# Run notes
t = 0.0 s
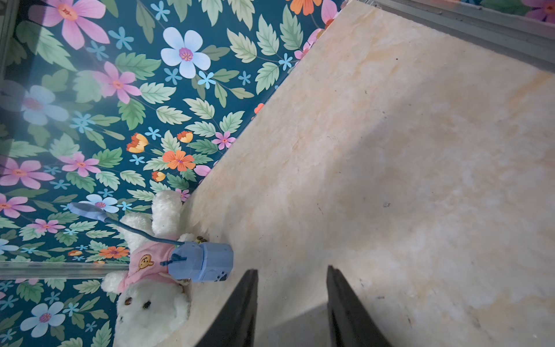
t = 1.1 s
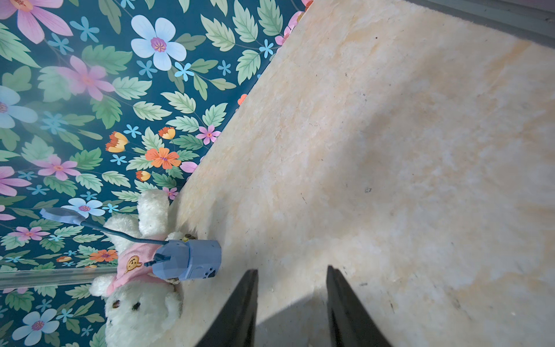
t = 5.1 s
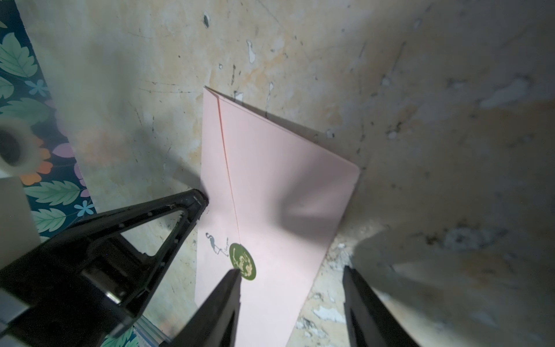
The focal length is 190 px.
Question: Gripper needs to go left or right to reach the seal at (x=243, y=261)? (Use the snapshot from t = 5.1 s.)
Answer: Left.

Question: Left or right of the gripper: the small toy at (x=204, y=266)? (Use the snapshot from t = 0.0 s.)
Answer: Left.

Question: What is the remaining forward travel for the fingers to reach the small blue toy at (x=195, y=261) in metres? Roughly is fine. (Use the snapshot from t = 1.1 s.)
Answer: 0.16 meters.

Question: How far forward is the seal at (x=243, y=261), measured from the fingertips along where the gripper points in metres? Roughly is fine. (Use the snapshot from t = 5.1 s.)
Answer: 0.04 meters.

